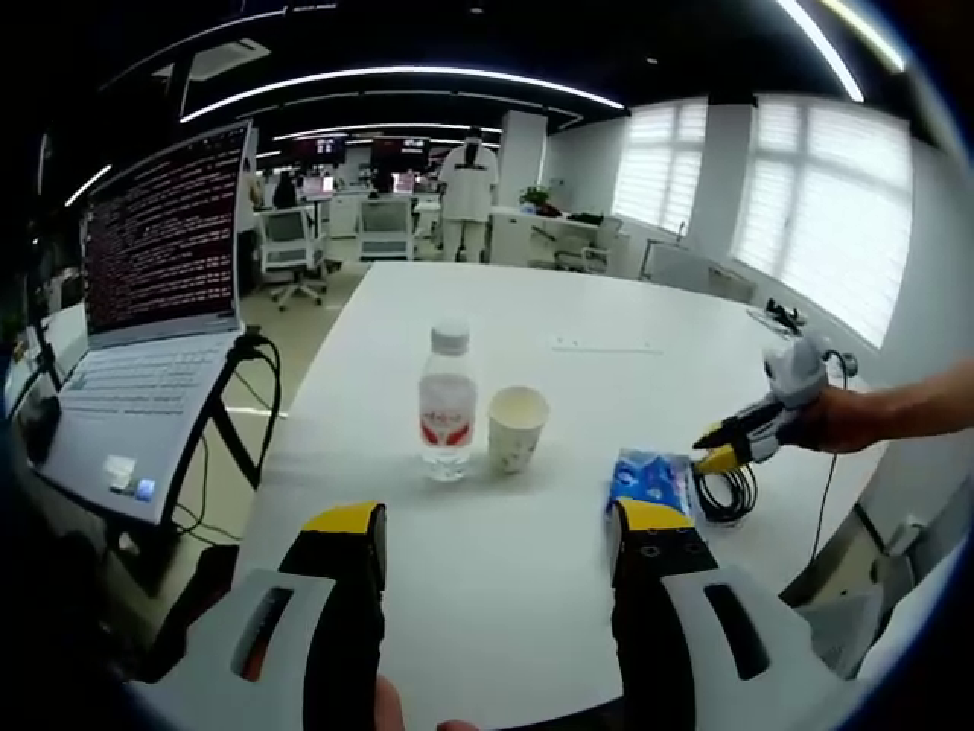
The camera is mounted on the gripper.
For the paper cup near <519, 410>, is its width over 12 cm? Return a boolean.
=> False
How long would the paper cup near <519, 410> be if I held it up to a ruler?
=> 9.7 cm
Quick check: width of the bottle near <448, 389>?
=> 5.0 cm
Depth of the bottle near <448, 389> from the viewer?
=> 27.8 cm
